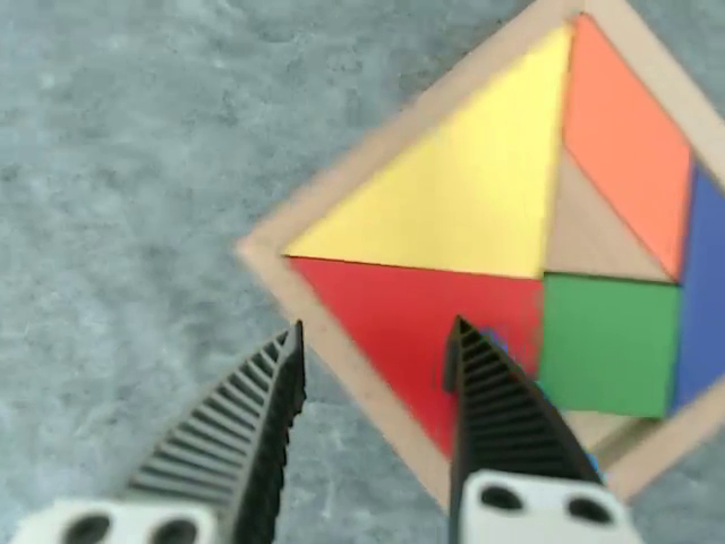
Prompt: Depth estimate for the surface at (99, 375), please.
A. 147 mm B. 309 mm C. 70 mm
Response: A

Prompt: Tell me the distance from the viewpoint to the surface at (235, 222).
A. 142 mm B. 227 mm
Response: A

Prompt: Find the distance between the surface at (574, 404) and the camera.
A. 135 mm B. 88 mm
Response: A

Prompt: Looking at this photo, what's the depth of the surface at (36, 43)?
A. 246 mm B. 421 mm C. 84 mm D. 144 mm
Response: D

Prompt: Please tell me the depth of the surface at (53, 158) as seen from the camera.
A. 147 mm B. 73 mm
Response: A

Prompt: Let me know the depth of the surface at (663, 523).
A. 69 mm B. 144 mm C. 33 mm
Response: B

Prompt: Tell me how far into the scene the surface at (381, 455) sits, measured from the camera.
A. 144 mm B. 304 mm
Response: A

